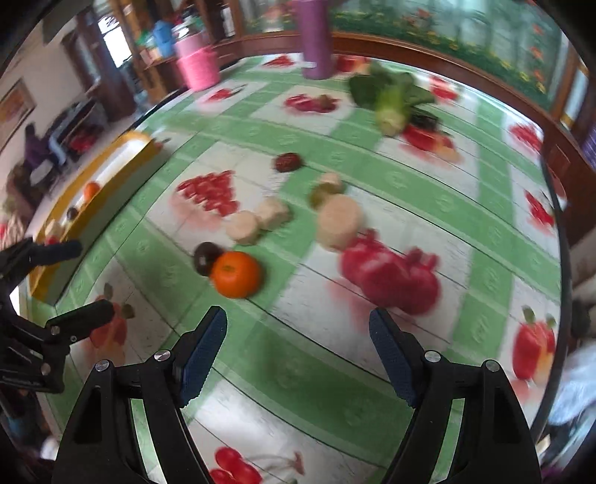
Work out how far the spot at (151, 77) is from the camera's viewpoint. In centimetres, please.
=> 134.7 centimetres
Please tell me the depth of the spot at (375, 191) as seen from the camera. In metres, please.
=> 0.203 metres
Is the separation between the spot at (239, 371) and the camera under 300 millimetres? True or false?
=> True
